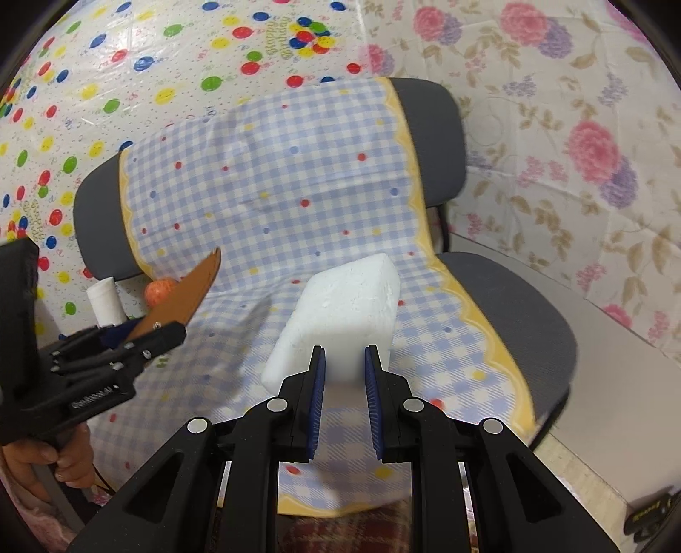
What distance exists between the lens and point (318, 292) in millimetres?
173

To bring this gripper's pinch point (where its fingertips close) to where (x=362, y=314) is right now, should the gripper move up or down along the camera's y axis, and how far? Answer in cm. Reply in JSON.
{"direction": "up", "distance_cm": 2.3}

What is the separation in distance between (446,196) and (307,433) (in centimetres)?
48.6

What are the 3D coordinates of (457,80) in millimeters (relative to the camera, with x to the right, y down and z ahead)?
(256, -469, 405)

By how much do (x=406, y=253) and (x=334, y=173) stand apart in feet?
0.639

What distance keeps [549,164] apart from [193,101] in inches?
31.01

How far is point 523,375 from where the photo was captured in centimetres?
21.1

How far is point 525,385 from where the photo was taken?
20.1 centimetres

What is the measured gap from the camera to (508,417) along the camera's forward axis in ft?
0.608

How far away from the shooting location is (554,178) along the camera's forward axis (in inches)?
13.09

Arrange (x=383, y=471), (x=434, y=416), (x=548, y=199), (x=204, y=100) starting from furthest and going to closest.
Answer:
(x=204, y=100), (x=548, y=199), (x=383, y=471), (x=434, y=416)

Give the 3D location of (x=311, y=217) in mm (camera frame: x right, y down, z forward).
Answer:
(-57, -130, 456)

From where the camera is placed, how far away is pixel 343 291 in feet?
0.544

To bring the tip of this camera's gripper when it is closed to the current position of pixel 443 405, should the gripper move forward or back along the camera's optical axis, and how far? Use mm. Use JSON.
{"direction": "forward", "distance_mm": 81}

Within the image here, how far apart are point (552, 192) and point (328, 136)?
43.1cm

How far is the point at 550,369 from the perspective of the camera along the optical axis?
20.9cm

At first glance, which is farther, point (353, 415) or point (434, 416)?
point (353, 415)

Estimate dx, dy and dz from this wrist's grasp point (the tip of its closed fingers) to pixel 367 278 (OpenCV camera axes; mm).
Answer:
(15, -44, 43)

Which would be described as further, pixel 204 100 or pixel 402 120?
pixel 204 100

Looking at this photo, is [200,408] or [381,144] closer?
[200,408]

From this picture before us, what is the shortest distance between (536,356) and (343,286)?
23.2cm

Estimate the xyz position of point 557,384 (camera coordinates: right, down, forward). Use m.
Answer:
(0.229, 0.101, 0.197)

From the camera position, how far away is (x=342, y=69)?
560 millimetres

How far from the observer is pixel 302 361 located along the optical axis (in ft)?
0.444

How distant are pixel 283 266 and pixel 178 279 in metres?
0.239

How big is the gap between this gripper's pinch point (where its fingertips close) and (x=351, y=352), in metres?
0.006

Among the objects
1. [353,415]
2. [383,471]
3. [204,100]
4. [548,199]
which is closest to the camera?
[383,471]
